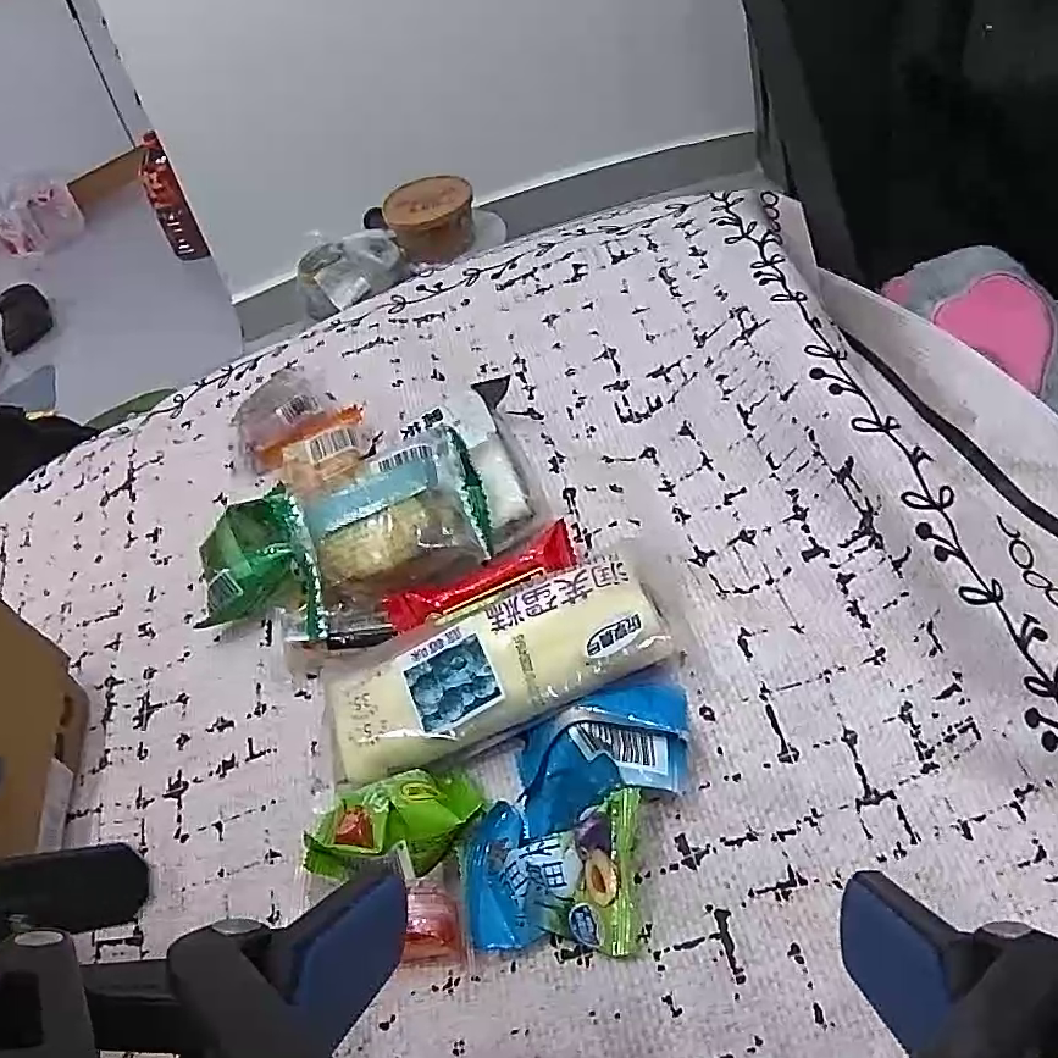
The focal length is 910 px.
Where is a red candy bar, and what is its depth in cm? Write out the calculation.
Location: (546, 555)
Endpoints: (390, 621), (570, 541)
Size in the image = sqrt((570 - 390)^2 + (621 - 541)^2) = 197 px
Physical size ≈ 7.2 cm
Distance = focal length * physical size / size in the image = 910 * 7.2 / 197 = 33.3 cm
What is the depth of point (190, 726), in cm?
34.1
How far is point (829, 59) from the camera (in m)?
0.319
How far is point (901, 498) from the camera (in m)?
0.288
